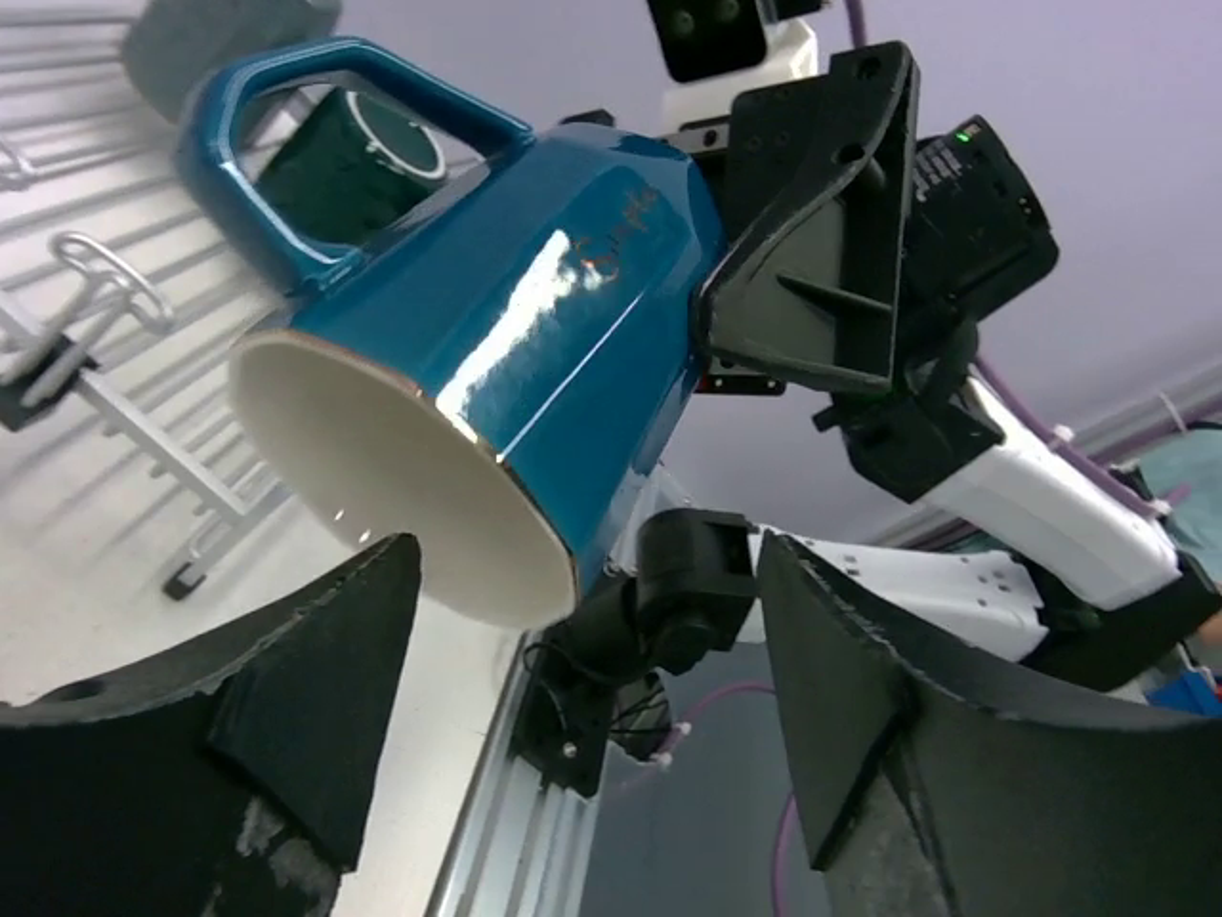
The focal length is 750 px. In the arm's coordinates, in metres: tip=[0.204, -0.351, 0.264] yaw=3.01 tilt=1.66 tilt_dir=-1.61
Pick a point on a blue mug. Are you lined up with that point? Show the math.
Blue mug: at (468, 383)
Where the gripper would land if lowered straight down: (581, 587)
Gap right in the picture ≈ -0.041 m
Gap up in the picture ≈ 0.015 m
Picture right, in the arm's axes = (cos(yaw), sin(yaw)) = (cos(3.01), sin(3.01)) = (-0.991, 0.131)
Picture up, in the arm's axes = (-sin(yaw), cos(yaw)) = (-0.131, -0.991)
Move = gap right * picture right + gap up * picture up = -0.041 * (-0.991, 0.131) + 0.015 * (-0.131, -0.991) = (0.039, -0.020) m
Target = tip + move = (0.204, -0.351) + (0.039, -0.020) = (0.243, -0.371) m
Distance to move = sqrt(0.039^2 + (-0.020)^2) = 0.044 m
Lined up (within 0.02 m)? 0.044 >= 0.02, so no
